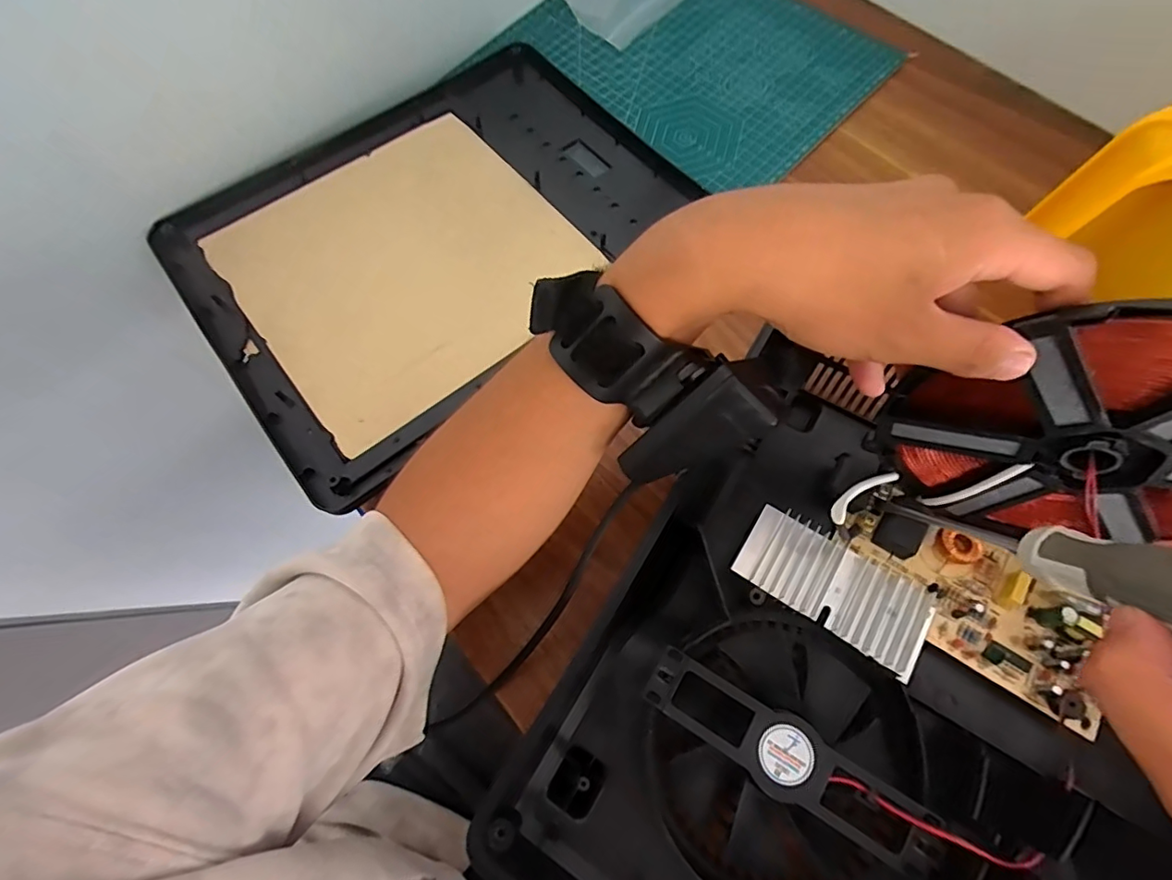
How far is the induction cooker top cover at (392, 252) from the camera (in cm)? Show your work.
Edge pixels: (238, 388), (572, 81)
Actual size ≈ 34.1 cm
Size in pixels = sqrt((572 - 238)^2 + (388 - 81)^2) = 454 px
Focal length ≈ 520 px
Depth = focal length * actual size / size in pixels = 520 * 34.1 / 454 = 39.1 cm
